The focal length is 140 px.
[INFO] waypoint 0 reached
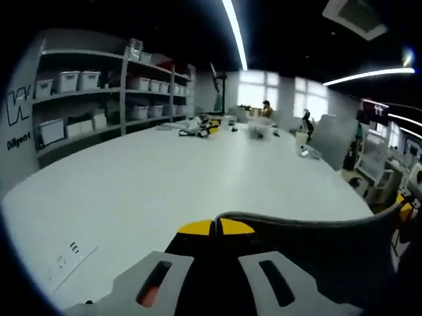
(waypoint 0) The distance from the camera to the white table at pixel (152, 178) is 0.33 m.
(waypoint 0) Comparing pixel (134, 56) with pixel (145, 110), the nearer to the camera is pixel (134, 56).
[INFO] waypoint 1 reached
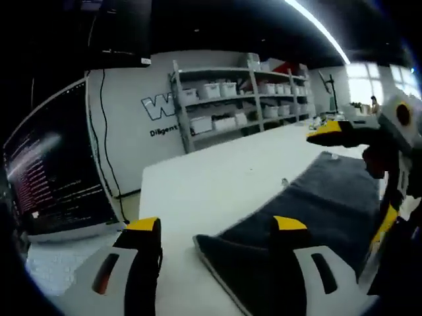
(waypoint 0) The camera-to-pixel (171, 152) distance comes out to 0.53 m.
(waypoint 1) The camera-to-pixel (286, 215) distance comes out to 0.29 m.
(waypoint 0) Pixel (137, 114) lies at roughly 2.39 m from the camera.
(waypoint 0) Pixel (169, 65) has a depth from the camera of 3.49 m.
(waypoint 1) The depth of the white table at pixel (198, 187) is 0.53 m.
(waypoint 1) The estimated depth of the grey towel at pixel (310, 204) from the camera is 0.30 m.
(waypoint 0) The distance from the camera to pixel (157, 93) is 2.53 m.
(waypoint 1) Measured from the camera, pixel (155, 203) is 0.47 m away.
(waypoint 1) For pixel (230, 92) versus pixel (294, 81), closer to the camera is pixel (230, 92).
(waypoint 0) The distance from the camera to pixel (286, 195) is 0.28 m.
